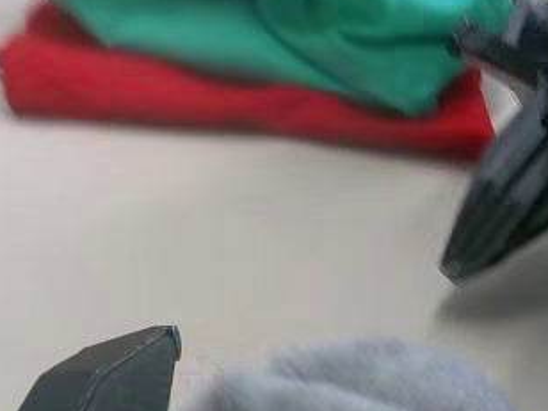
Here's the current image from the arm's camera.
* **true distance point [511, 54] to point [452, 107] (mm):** 69
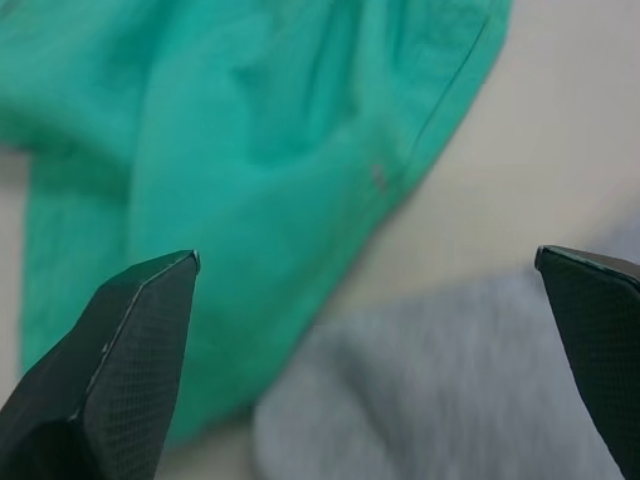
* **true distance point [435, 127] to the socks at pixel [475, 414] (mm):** 105
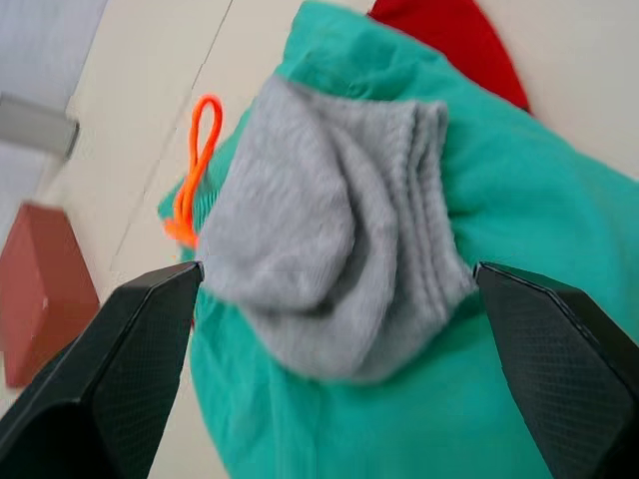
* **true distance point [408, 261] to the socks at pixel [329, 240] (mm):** 24
